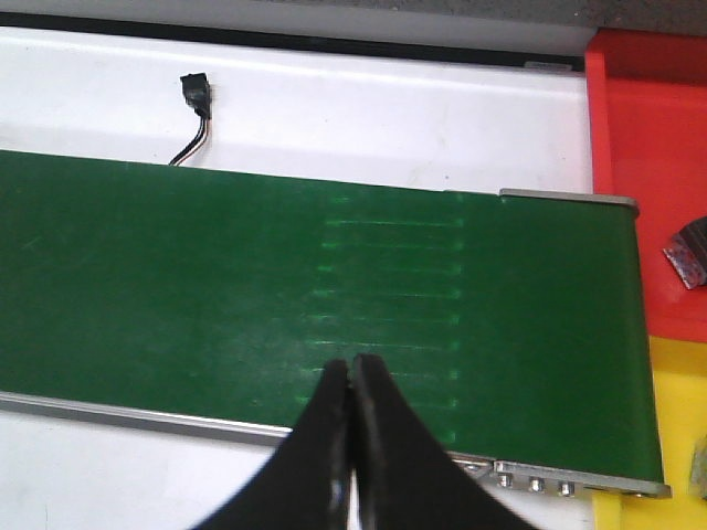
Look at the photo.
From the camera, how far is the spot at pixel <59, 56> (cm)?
approx. 49.0 cm
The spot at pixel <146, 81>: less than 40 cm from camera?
nope
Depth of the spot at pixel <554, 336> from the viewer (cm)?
approx. 28.2 cm
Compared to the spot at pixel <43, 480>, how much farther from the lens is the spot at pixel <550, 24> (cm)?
approx. 8.4 cm
